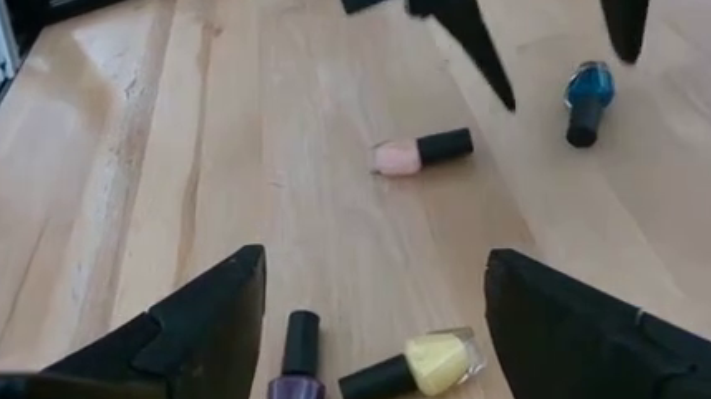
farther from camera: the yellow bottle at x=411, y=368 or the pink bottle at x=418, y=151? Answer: The pink bottle
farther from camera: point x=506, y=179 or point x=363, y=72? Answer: Point x=363, y=72
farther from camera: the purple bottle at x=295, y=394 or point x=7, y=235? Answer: Point x=7, y=235
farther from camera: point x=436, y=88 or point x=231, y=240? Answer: Point x=436, y=88
